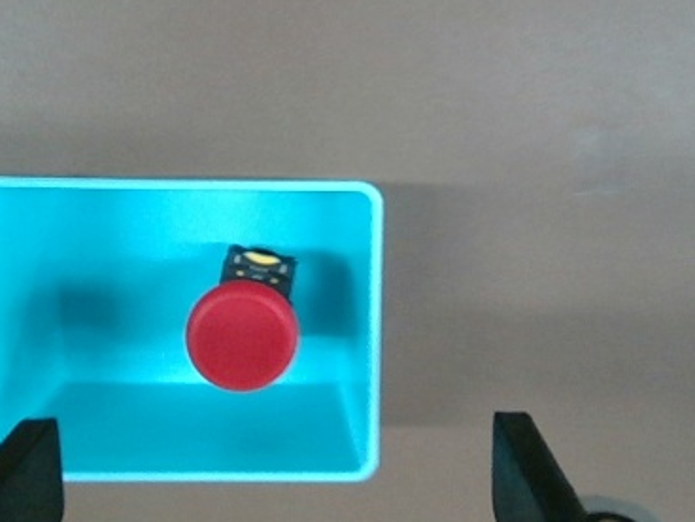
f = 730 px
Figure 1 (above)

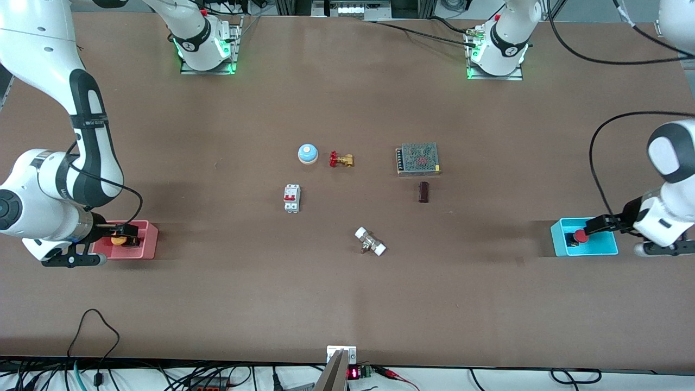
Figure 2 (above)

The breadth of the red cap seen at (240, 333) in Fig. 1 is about 3.7 cm.
